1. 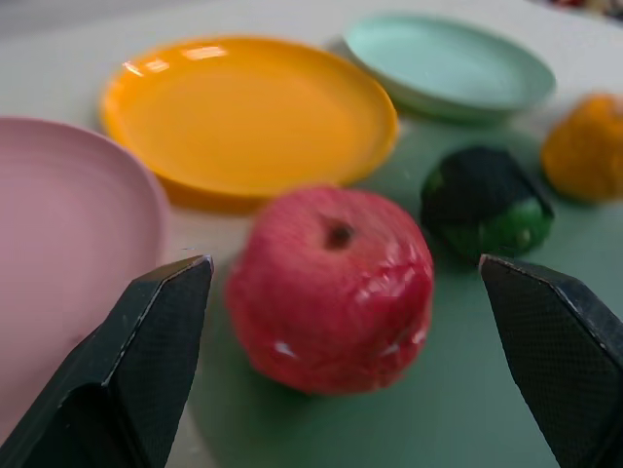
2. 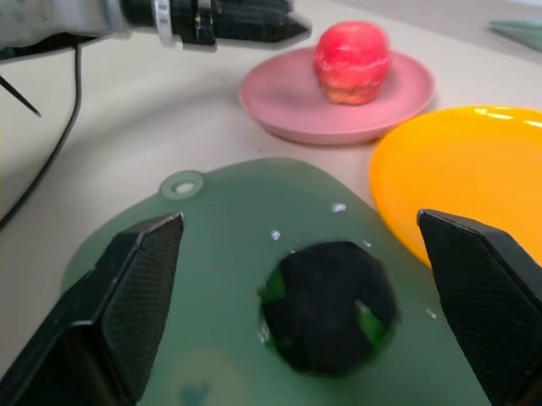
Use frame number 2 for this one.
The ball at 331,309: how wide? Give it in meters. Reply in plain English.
The real width of the ball at 331,309 is roughly 0.061 m.
